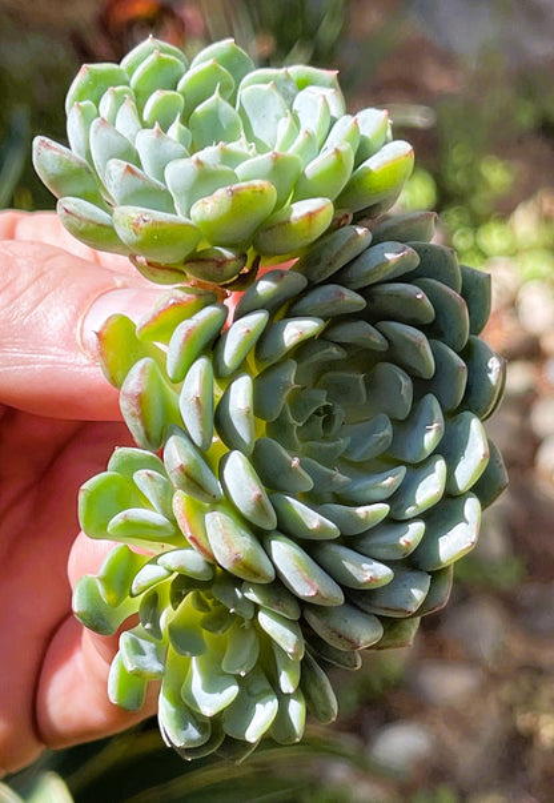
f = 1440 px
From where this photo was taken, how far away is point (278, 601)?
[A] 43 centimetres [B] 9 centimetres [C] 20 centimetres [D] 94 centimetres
C
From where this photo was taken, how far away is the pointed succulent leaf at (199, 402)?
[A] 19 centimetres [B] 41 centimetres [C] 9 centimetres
A
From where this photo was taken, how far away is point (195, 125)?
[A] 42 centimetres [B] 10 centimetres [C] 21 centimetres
C
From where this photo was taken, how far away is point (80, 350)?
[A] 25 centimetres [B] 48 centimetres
A
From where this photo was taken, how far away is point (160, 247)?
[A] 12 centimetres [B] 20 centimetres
B
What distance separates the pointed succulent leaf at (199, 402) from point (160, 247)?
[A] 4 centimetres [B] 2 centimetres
B
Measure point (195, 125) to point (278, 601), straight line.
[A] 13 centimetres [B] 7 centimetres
B
